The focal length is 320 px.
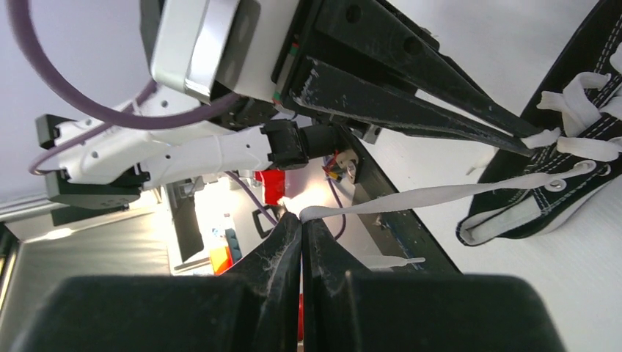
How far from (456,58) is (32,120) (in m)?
0.758

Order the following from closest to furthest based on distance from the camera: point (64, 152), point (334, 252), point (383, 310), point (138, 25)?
point (383, 310) → point (334, 252) → point (64, 152) → point (138, 25)

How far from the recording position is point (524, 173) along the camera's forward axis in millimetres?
215

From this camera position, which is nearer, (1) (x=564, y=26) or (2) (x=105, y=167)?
(1) (x=564, y=26)

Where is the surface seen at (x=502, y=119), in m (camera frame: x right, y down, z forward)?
(0.093, -0.026, 0.150)

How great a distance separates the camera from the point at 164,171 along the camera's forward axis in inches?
17.09

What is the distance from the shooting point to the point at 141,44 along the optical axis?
2.056ft

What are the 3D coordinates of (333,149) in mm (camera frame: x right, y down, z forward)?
(47, -48, 594)

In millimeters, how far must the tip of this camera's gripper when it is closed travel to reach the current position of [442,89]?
89

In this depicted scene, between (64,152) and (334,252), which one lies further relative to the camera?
(64,152)

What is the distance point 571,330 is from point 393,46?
0.912ft

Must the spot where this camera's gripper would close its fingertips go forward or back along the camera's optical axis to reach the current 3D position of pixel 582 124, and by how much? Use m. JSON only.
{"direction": "forward", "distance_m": 0.021}

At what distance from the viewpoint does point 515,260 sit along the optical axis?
0.952 ft

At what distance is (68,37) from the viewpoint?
578 mm

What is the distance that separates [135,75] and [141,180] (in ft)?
1.188

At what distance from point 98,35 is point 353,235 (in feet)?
2.049

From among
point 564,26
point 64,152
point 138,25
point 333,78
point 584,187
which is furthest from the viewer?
point 138,25

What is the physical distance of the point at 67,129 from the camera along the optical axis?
337mm

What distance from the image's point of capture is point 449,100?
0.500ft

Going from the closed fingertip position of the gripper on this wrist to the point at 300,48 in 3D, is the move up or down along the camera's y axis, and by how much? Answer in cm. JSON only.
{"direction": "up", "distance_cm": 7.7}

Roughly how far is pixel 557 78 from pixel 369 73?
0.133 metres

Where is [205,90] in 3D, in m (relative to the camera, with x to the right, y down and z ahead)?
(-0.038, -0.031, 0.117)

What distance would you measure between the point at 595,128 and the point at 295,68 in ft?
0.529

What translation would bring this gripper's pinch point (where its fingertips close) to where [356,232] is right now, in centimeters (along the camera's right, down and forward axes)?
(9.7, 9.6, 47.2)

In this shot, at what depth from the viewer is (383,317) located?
0.031 m

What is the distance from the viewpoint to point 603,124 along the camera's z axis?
16.2 cm

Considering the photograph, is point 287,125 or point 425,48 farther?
point 287,125
